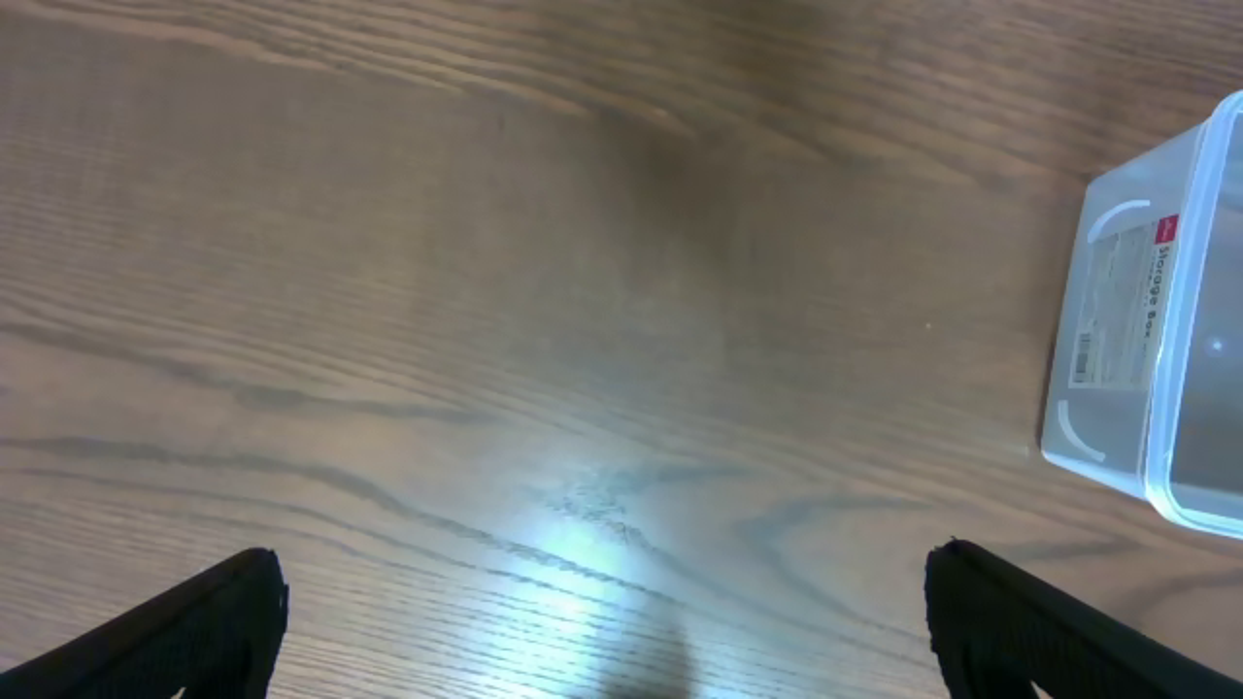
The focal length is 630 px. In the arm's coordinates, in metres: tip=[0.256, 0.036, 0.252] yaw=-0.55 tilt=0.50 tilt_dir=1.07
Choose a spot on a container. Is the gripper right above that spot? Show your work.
Container: pixel (1146, 377)
Going straight down, the gripper lands at: (634, 429)
Offset right in the image ≈ 0.208 m
Offset up in the image ≈ 0.031 m
Image right, in the arm's axes = (cos(yaw), sin(yaw)) = (cos(-0.55), sin(-0.55)) = (0.853, -0.523)
Image up, in the arm's axes = (-sin(yaw), cos(yaw)) = (0.523, 0.853)
Move = offset right · image right + offset up · image up = 0.208 · (0.853, -0.523) + 0.031 · (0.523, 0.853) = (0.194, -0.082) m
Goal = tip + move = (0.256, 0.036) + (0.194, -0.082) = (0.450, -0.046) m
Distance to move = √(0.194² + (-0.082)²) = 0.211 m
Lined up (within 0.02 m)? 0.211 ≥ 0.02, so no
